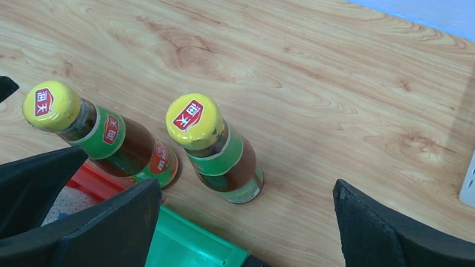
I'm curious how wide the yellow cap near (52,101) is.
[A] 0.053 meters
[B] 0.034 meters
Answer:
B
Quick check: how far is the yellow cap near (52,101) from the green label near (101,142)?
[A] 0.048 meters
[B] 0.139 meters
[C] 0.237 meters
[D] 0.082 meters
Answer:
A
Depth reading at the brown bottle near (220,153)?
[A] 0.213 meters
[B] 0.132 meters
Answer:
A
